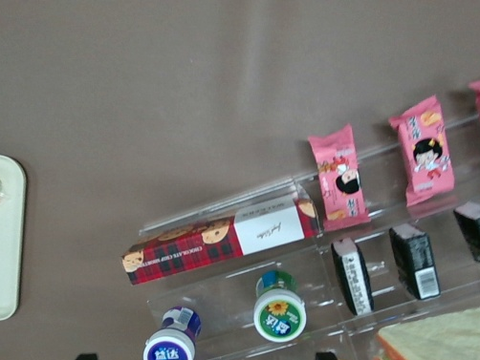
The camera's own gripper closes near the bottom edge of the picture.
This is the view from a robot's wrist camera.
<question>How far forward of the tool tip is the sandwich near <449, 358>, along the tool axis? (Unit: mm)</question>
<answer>Around 171 millimetres forward.</answer>
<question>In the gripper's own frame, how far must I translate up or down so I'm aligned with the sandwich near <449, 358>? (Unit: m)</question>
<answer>It's 0.088 metres down in the gripper's frame.</answer>
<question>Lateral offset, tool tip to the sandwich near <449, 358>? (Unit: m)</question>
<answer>Best guess: 0.207 metres right.</answer>
